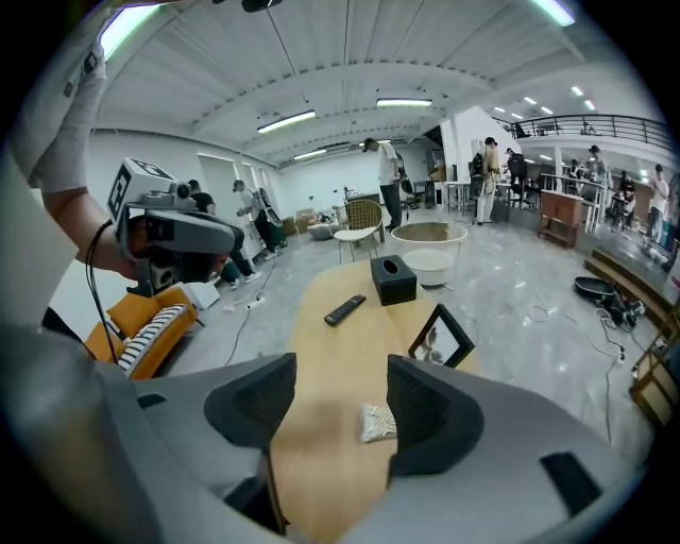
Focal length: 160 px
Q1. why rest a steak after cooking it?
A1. Resting lets the juices settle back into the meat so less runs out when you cut it.

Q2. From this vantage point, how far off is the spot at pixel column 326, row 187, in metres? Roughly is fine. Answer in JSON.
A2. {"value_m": 5.1}

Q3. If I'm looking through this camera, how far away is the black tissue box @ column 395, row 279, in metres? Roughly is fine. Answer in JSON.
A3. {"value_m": 0.5}

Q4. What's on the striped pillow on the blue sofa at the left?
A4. The sofa at the left is orange, not blue, and nothing is plainly visible on the striped pillow.

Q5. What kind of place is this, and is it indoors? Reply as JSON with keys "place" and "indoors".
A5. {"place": "large open workshop or studio space", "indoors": true}

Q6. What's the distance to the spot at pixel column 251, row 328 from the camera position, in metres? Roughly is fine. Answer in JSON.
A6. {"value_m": 1.3}

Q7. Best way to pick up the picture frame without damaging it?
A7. Grip the frame's edge gently, avoid the front.

